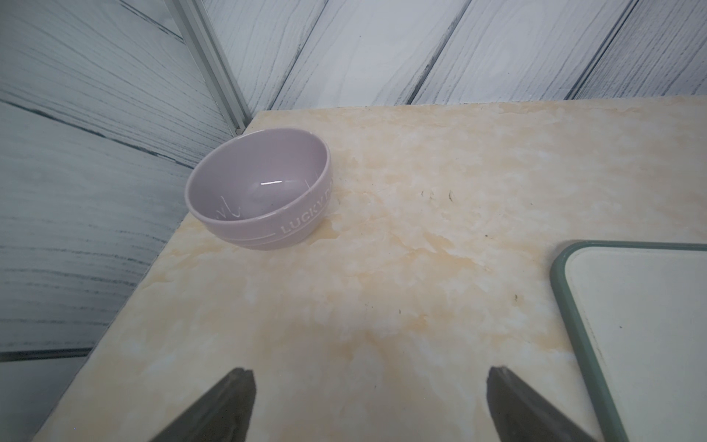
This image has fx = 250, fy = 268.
Q1. Is the cutting board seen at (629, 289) at a distance of less than 10 cm from the tips of the gripper fingers?
A1. No.

Q2. how far sideways is the purple bowl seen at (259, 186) from the tool tip
[cm] Just the number. Count right as positive.
A2. -9.6

Q3. Give me the depth of the purple bowl. [cm] Just the number.
A3. 24.5

Q4. In the wrist camera's image, what's the vertical gap between the purple bowl and the gripper's pointing direction? [cm] Just the number. Count down as positive.
A4. -0.9

